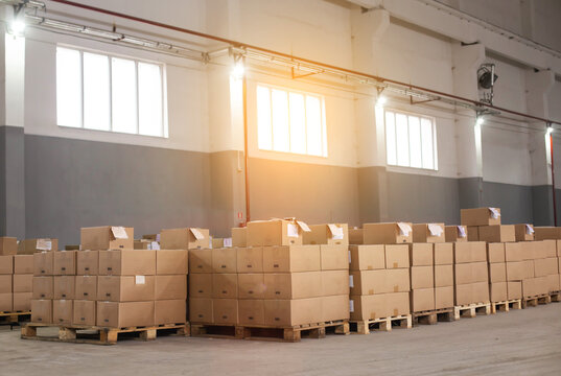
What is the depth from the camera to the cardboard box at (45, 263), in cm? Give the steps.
Opposite edges: (43, 251), (43, 275)
Physical span parallel to the image plane ≈ 33.3 cm
Span in the image = 275 - 251 = 24 px
Focal length ≈ 710 px
Distance from the camera = focal length * physical span / span in the image = 710 * 33.3 / 24 = 985.1 cm
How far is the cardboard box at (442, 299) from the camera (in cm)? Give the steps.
Opposite edges: (444, 286), (444, 308)
Physical span parallel to the image plane ≈ 34.1 cm
Span in the image = 308 - 286 = 22 px
Distance from the camera = focal length * physical span / span in the image = 710 * 34.1 / 22 = 1100.5 cm
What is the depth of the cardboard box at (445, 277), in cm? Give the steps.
Opposite edges: (443, 265), (443, 286)
Physical span parallel to the image plane ≈ 33.8 cm
Span in the image = 286 - 265 = 21 px
Distance from the camera = focal length * physical span / span in the image = 710 * 33.8 / 21 = 1142.8 cm
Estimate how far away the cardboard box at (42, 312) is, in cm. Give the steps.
Opposite edges: (41, 299), (41, 323)
Physical span parallel to the image plane ≈ 33.2 cm
Span in the image = 323 - 299 = 24 px
Distance from the camera = focal length * physical span / span in the image = 710 * 33.2 / 24 = 982.2 cm
